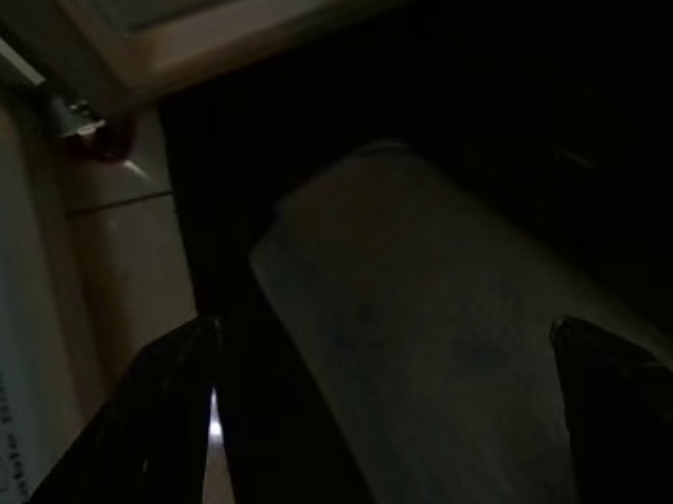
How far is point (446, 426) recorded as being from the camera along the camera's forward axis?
0.446ft

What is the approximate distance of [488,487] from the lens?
0.12m

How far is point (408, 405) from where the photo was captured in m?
0.15

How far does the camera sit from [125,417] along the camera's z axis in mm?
85

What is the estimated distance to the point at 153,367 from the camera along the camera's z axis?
9.4 cm

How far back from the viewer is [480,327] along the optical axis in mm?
153

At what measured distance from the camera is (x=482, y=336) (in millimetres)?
151
